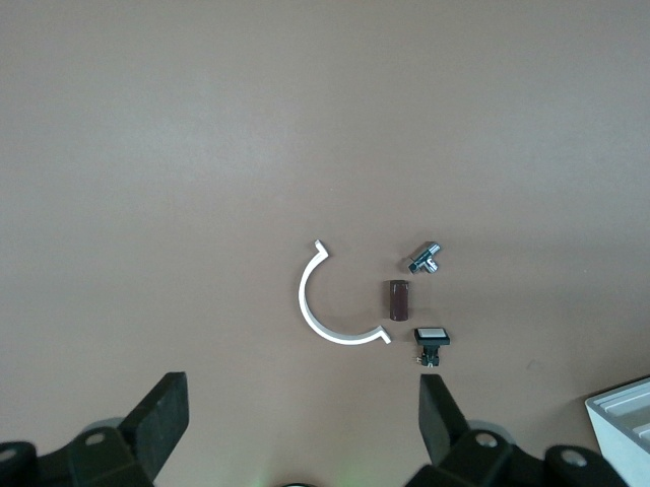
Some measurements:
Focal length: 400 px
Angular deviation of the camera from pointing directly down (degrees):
9 deg
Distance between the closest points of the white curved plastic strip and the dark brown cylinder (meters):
0.02 metres
